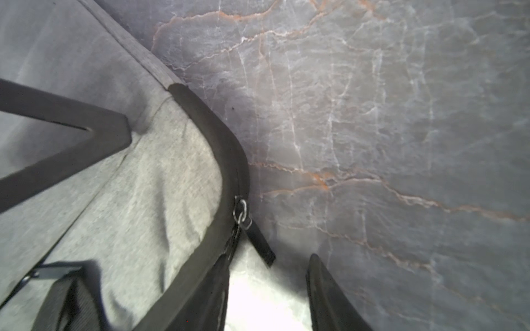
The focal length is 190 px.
Gripper needs to go left or right to reach the strap located at (63, 308)?
Left.
